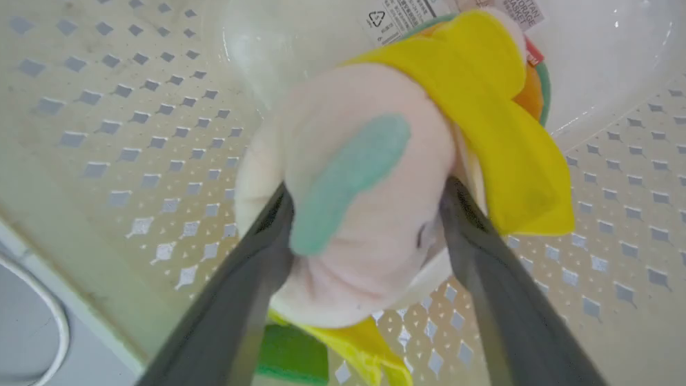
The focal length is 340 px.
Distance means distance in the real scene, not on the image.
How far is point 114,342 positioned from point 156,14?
0.149 m

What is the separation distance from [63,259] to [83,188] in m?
0.027

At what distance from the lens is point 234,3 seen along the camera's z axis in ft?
0.644

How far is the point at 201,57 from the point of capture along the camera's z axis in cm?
19.7

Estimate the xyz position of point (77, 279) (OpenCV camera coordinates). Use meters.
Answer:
(-0.084, 0.027, 0.114)

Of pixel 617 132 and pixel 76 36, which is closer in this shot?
pixel 76 36

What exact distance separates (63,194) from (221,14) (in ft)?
0.434

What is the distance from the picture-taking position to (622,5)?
0.160m

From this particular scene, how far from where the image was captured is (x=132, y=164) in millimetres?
146

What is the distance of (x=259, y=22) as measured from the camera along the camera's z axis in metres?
0.200

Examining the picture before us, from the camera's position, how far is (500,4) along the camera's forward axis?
0.173m

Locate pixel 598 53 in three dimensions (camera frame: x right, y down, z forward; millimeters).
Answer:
(145, -80, 172)

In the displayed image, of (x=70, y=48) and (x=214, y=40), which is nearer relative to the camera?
(x=70, y=48)

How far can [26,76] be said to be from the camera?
0.119 m

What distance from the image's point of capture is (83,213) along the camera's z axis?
0.408 ft

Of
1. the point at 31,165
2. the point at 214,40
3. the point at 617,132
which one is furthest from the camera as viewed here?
the point at 214,40

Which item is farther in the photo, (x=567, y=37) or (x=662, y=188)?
(x=567, y=37)

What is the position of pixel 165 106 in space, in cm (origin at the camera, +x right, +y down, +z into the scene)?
(-8.6, -4.2, 16.9)

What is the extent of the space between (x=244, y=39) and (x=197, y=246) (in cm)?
12.7

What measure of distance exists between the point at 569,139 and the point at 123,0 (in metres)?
0.238

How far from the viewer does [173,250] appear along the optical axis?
5.72 inches

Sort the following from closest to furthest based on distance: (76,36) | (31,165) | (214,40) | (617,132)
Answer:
(31,165), (76,36), (617,132), (214,40)

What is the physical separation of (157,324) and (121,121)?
3.30 inches
